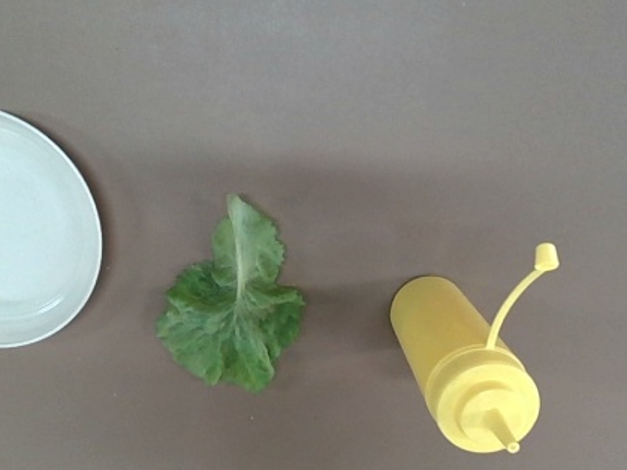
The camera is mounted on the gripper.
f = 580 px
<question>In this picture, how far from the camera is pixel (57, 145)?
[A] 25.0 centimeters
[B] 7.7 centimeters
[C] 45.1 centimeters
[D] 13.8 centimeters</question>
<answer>[C] 45.1 centimeters</answer>
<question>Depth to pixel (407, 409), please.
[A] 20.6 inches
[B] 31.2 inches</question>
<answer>[A] 20.6 inches</answer>
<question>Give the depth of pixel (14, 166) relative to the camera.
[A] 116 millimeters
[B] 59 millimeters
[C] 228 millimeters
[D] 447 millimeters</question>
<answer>[D] 447 millimeters</answer>
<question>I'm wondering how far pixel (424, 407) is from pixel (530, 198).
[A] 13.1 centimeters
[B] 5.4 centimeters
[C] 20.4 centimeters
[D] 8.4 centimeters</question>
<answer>[C] 20.4 centimeters</answer>
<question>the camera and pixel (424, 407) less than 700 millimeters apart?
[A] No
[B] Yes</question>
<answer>[B] Yes</answer>
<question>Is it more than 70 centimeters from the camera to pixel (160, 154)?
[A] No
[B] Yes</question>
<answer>[A] No</answer>
